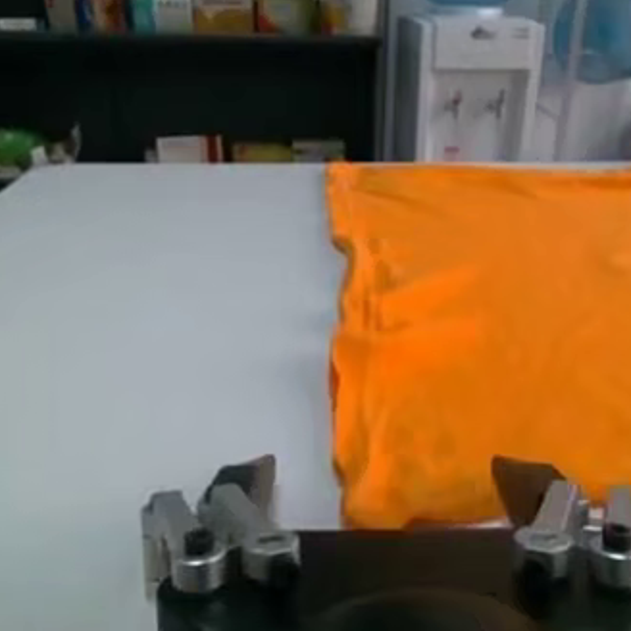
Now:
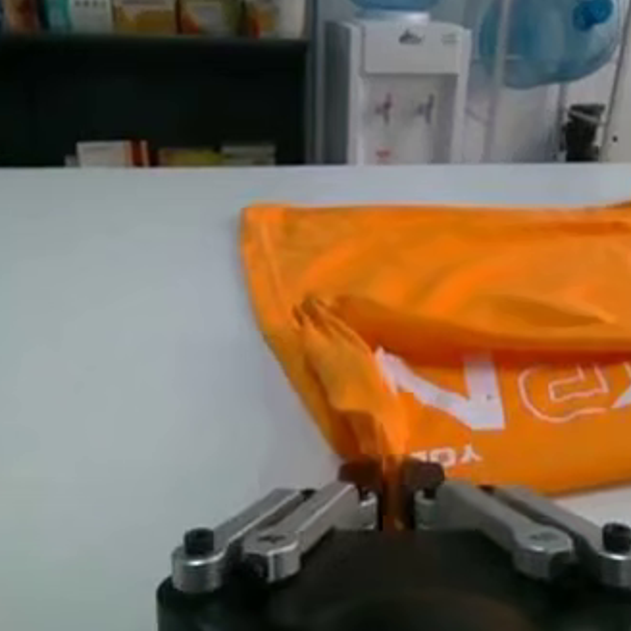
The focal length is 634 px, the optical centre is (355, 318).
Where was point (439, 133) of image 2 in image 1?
[509, 130]
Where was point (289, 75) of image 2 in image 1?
[360, 72]
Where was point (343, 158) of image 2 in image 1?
[411, 155]
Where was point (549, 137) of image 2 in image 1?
[625, 134]
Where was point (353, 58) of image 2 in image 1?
[424, 54]
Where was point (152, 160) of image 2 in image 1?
[227, 156]
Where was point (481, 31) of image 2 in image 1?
[556, 26]
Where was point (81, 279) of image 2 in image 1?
[161, 266]
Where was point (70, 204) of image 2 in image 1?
[152, 197]
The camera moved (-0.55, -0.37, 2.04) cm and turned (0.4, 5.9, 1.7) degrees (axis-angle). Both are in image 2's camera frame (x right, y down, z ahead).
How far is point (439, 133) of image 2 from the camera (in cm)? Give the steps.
Same point in image 1: (509, 130)
Lens distortion: small
Corrected for the turn = (509, 130) rotated by (-0.4, -5.9, -1.7) degrees = (436, 135)
Parallax in x = 436 − 439 = -3 px, too small to triangulate
Depth ≈ 158.4 cm
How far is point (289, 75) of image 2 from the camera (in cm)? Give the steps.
Same point in image 1: (360, 72)
Lens distortion: small
Corrected for the turn = (360, 72) rotated by (-0.4, -5.9, -1.7) degrees = (287, 77)
Parallax in x = 287 − 289 = -2 px, too small to triangulate
Depth ≈ 174.0 cm
